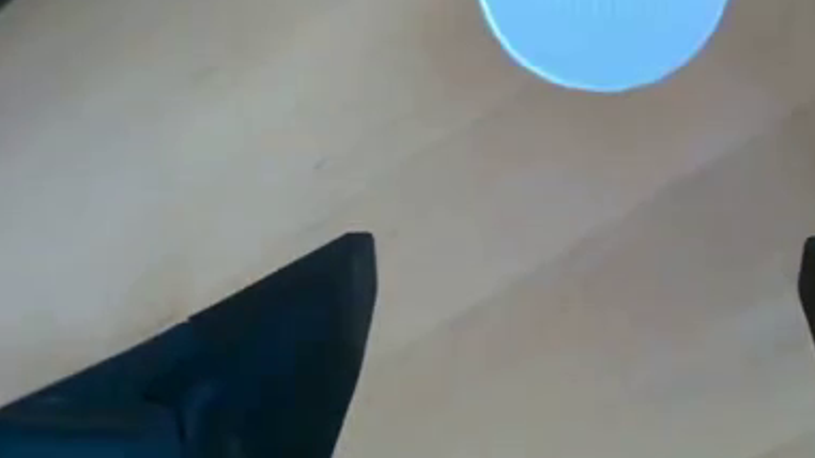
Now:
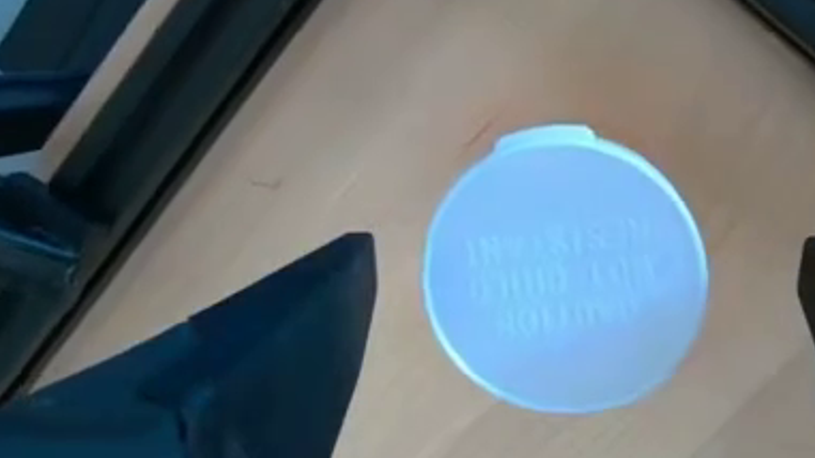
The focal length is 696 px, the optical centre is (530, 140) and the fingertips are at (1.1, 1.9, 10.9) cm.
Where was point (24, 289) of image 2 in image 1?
out of view
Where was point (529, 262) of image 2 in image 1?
out of view
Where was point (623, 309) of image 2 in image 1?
[646, 9]
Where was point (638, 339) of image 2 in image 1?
[654, 36]
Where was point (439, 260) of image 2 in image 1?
out of view
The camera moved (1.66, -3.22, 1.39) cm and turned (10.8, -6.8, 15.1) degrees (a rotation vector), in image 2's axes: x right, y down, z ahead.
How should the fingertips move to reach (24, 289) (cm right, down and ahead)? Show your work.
Same point in image 1: out of view, so can't triangulate
Estimated depth ~ 16.5 cm
Right of the camera = (x - centre x) * depth / focal length = (24 - 530) * 16.5 / 696 = -12.0 cm
Down from the camera = (y - centre y) * depth / focal length = (289 - 140) * 16.5 / 696 = 3.5 cm
From the fingertips = (right, down, depth) - fingertips = (-12.0, 3.5, 16.5) - (1.1, 1.9, 10.9) = (-13.1, 1.6, 5.6) cm
Is that point where the fingertips would close? no
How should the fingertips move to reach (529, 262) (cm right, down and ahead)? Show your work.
Same point in image 1: out of view, so can't triangulate
Estimated depth ~ 10.7 cm
Right of the camera = (x - centre x) * depth / focal length = (529 - 530) * 10.7 / 696 = 0.0 cm
Down from the camera = (y - centre y) * depth / focal length = (262 - 140) * 10.7 / 696 = 1.9 cm
From the fingertips = (right, down, depth) - fingertips = (0.0, 1.9, 10.7) - (1.1, 1.9, 10.9) = (-1.1, 0.0, -0.2) cm
Is that point where the fingertips would close? yes
